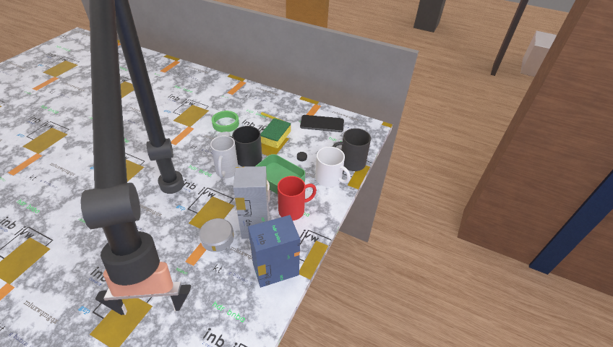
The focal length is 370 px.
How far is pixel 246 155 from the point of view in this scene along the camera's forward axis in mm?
1119

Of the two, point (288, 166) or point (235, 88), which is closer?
point (288, 166)

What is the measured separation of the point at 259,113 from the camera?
53.14 inches

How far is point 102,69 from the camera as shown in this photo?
560mm

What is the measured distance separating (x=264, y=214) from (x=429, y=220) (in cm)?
144.7

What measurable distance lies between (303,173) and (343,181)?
120 millimetres

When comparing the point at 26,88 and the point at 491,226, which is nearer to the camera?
the point at 26,88

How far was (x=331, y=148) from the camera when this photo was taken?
110.5 centimetres

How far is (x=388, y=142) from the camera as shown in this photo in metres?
1.492

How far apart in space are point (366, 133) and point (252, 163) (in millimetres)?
362

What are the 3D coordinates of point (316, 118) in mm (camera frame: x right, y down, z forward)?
(37, -194, 1326)

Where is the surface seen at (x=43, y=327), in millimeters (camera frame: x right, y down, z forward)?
(-565, 330, 802)

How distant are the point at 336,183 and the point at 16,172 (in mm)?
955

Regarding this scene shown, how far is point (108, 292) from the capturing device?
1.863ft

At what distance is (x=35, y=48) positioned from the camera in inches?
63.93

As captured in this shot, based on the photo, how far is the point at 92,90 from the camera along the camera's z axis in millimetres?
549

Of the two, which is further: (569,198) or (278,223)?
(569,198)
